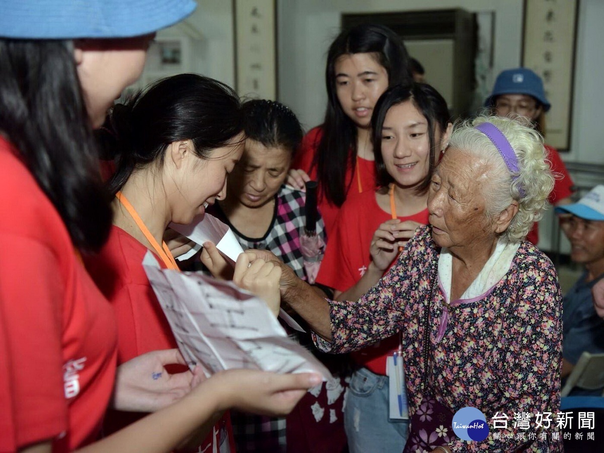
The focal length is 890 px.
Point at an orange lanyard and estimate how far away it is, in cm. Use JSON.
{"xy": [148, 234], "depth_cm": 165.9}
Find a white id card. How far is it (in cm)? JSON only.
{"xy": [396, 387], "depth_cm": 209.4}
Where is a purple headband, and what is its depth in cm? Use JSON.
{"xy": [502, 148], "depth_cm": 175.9}
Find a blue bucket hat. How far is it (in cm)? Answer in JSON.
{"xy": [519, 86], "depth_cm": 315.4}
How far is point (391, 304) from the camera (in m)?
1.91
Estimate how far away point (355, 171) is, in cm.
249.6
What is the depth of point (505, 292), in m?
1.75
